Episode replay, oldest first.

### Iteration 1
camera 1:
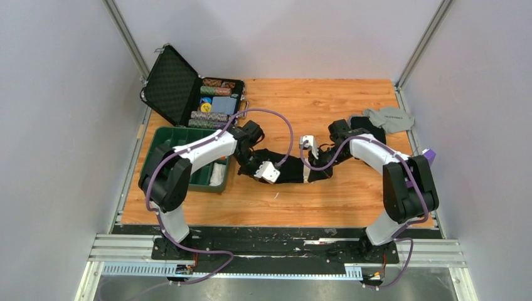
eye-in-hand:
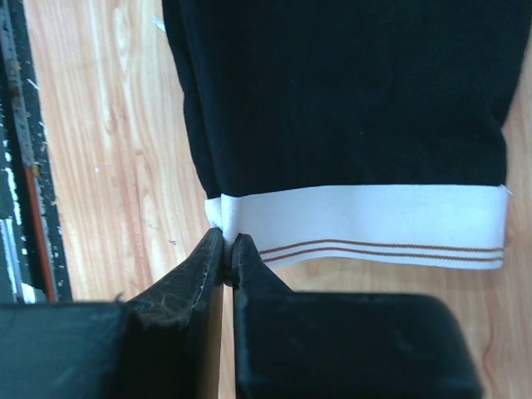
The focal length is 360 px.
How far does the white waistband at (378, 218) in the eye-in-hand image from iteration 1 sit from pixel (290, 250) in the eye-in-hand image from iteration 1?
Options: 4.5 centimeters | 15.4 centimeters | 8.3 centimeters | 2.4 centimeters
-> 4.5 centimeters

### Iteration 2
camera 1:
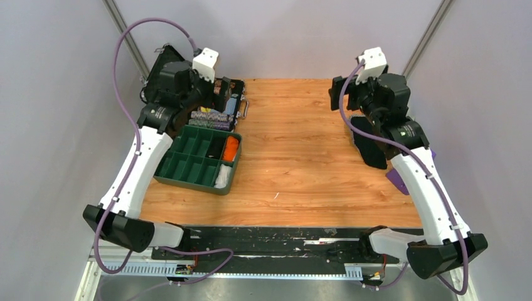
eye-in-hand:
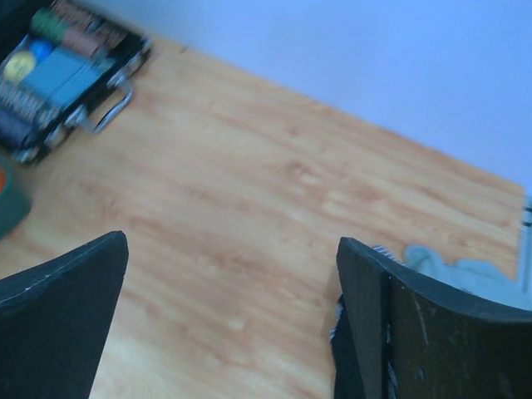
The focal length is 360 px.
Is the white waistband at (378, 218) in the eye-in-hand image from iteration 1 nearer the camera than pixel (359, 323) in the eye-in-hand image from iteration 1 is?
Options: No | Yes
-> No
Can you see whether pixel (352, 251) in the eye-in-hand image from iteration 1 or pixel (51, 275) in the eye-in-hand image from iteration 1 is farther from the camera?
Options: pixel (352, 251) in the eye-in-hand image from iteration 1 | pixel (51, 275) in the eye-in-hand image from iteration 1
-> pixel (51, 275) in the eye-in-hand image from iteration 1
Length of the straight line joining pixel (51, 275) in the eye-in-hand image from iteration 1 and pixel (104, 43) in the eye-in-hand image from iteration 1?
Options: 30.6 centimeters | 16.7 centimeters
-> 16.7 centimeters
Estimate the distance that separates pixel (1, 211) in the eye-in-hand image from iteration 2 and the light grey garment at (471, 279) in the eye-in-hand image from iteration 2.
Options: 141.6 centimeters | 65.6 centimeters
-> 65.6 centimeters
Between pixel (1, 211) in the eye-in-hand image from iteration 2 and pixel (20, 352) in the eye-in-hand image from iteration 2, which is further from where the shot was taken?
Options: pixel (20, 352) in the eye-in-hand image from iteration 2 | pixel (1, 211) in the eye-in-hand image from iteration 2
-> pixel (1, 211) in the eye-in-hand image from iteration 2
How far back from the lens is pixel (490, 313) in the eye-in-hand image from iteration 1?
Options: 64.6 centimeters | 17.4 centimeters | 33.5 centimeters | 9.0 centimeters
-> 17.4 centimeters
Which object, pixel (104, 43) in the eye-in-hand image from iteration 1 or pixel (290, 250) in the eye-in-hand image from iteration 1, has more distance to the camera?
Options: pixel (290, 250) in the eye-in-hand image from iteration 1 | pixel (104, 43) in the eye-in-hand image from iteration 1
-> pixel (104, 43) in the eye-in-hand image from iteration 1
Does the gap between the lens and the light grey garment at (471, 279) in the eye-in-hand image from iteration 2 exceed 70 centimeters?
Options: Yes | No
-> No
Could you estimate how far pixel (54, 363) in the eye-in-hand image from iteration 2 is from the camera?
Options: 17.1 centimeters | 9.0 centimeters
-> 9.0 centimeters
